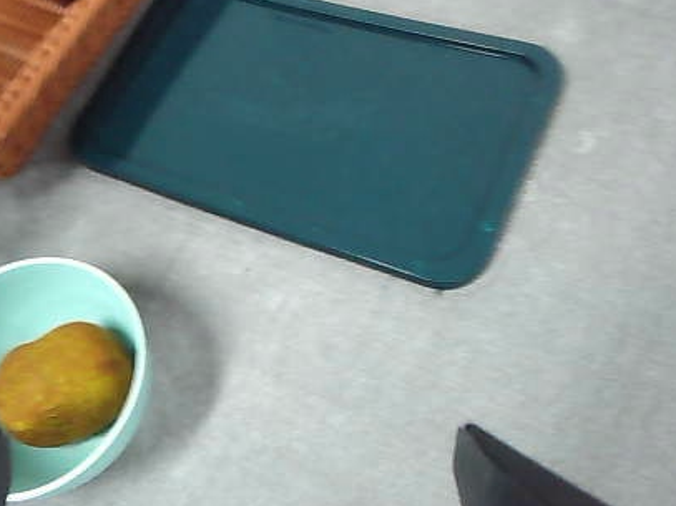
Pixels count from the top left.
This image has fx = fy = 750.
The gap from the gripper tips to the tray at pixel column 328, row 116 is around 13.7 in.
